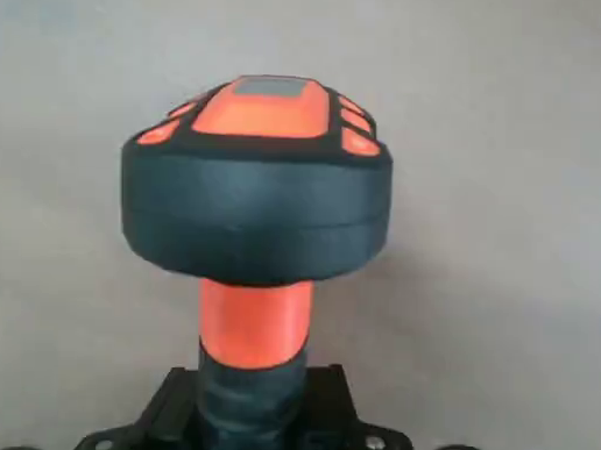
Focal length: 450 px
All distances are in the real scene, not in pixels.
Measured point to point, point (x=553, y=25) and point (x=154, y=209) are 0.20 m apart.
The camera is separated from point (x=574, y=48) by 0.20 m.
Seen from the camera, point (x=553, y=25) lies at a depth of 0.20 m.
The distance separating point (x=13, y=55) and point (x=574, y=48) is roughly 0.26 m.
Between point (x=121, y=400) and point (x=154, y=209), the greater distance from the camera belongs to point (x=121, y=400).
The range from the camera to point (x=13, y=55) is 0.21 m.
The distance from point (x=121, y=400) to point (x=96, y=193) is 0.11 m.
Point (x=511, y=185) lies at roughly 0.21 m from the camera.
